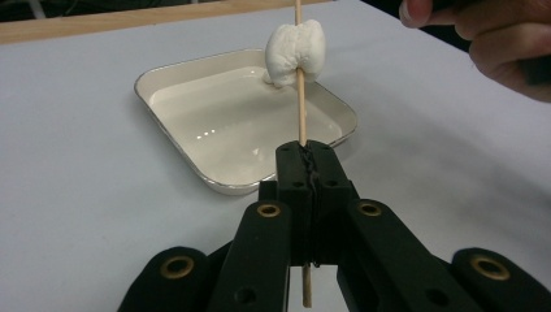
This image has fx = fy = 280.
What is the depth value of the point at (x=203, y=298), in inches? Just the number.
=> 2.1
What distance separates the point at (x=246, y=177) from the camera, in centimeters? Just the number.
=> 20.6
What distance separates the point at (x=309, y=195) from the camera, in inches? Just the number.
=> 3.1
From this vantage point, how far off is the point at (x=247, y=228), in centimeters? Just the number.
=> 6.6
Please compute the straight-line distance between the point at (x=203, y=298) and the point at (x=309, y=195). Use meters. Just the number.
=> 0.037
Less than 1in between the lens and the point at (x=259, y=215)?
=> Nope
